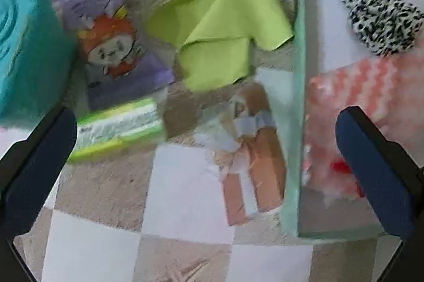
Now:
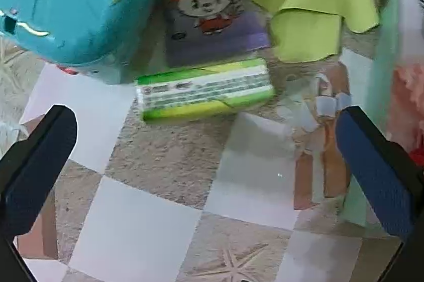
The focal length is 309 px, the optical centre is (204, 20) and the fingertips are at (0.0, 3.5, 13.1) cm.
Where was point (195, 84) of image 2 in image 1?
[105, 125]
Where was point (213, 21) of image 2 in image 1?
[119, 67]
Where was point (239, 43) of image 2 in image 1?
[148, 82]
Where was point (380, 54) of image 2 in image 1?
[297, 67]
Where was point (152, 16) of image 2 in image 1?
[72, 69]
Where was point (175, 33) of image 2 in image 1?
[90, 82]
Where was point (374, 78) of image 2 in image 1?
[294, 90]
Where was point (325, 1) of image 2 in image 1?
[230, 27]
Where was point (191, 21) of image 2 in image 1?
[100, 70]
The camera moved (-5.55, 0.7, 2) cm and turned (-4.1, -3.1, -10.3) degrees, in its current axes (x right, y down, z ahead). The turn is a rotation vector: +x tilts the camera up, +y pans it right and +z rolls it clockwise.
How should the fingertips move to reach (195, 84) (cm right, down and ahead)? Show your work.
Same point in image 1: (105, 125)
Lens distortion: too large to triangulate
Depth by eye: about 14.1 cm
Right of the camera = (x - centre x) * depth / focal length = (195 - 204) * 14.1 / 309 = -0.4 cm
Down from the camera = (y - centre y) * depth / focal length = (84 - 20) * 14.1 / 309 = 2.9 cm
From the fingertips = (right, down, depth) - fingertips = (-0.4, 2.9, 14.1) - (0.0, 3.5, 13.1) = (-0.4, -0.6, 1.0) cm
Between the fingers? maybe
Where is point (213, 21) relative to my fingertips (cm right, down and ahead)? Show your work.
Same point in image 1: (119, 67)
Lens distortion: small
Without the rotation = (119, 67) rotated by (4.1, 3.1, 10.3) degrees = (132, 30)
Disparity in x = 132 - 213 = -81 px
Pixels from centre = 132 - 204 = -72 px
Depth = (focal length * move right - pixels from centre * move ahead) / disparity = (309 * (-5.55) - (-72) * 2) / (-81) = (-1714.95 - (-144)) / (-81) = -1570.95 / (-81) = 19.4 cm
Right of the camera = (x - centre x) * depth / focal length = (213 - 204) * 19.4 / 309 = 0.6 cm
Down from the camera = (y - centre y) * depth / focal length = (21 - 20) * 19.4 / 309 = 0.1 cm
From the fingertips = (right, down, depth) - fingertips = (0.6, 0.1, 19.4) - (0.0, 3.5, 13.1) = (0.6, -3.4, 6.3) cm
Between the fingers? no
